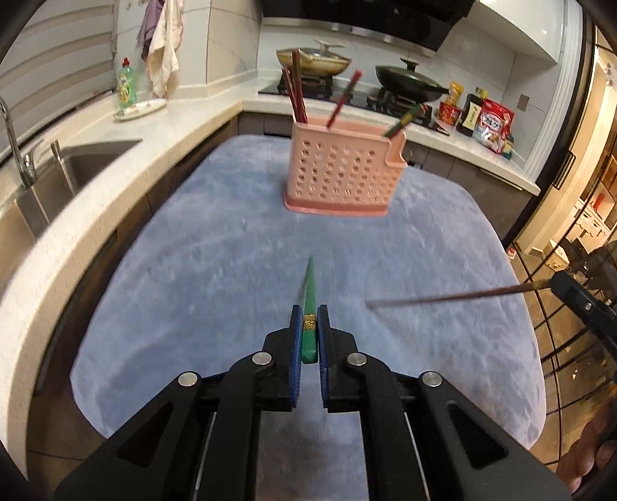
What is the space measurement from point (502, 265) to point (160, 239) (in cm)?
62.8

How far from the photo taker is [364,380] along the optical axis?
67 mm

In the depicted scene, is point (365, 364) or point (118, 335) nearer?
point (365, 364)

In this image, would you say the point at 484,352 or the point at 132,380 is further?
the point at 484,352

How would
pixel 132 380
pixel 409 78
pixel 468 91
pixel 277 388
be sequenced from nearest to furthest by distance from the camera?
pixel 277 388 → pixel 132 380 → pixel 409 78 → pixel 468 91

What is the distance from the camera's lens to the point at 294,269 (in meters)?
0.310

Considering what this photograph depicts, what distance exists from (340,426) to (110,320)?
286 mm

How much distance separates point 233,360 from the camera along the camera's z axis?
221 mm

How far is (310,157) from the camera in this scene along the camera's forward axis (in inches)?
12.71

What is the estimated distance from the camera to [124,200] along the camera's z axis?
0.971 ft

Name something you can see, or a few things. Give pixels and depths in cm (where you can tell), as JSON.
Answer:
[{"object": "blue cloth", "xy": [230, 245], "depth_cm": 32.0}, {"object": "green chopstick", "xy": [310, 286]}, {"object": "pink perforated utensil basket", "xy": [340, 174], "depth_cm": 35.0}, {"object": "steel sink", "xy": [73, 170]}, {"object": "brown chopstick", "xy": [447, 297], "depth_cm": 31.5}]

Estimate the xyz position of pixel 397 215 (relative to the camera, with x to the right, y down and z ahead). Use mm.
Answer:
(166, -65, 428)

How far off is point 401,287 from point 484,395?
0.203m

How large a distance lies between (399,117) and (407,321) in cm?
79.2

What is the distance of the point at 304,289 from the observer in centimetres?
29.3

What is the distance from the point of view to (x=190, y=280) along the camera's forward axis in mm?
273

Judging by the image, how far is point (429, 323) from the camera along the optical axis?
0.283 meters

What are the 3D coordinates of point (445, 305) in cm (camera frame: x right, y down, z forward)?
(19.9, 8.0, 30.5)
